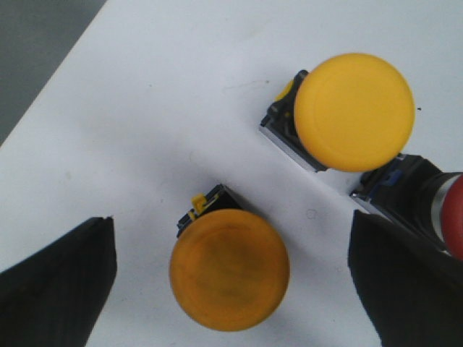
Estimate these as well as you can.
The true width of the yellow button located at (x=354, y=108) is 38 millimetres.
